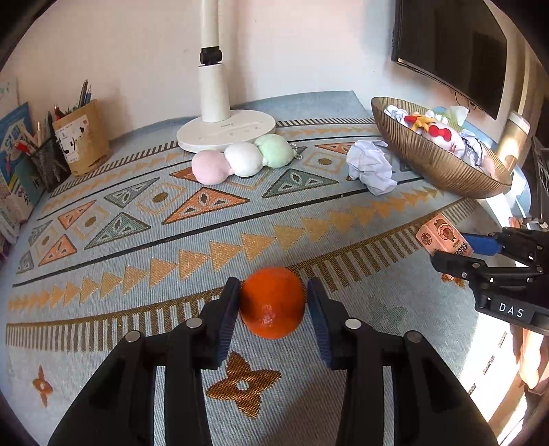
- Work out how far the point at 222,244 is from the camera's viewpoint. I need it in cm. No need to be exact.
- The point at 222,244 sits about 17 cm away.
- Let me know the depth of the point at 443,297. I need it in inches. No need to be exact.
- The depth is 5 in.
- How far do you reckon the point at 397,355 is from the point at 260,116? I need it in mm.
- Just about 360 mm.
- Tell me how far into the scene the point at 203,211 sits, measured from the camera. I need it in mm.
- Its depth is about 190 mm.
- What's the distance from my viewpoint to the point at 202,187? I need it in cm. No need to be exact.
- Depth: 22 cm.
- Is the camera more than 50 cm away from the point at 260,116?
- No.
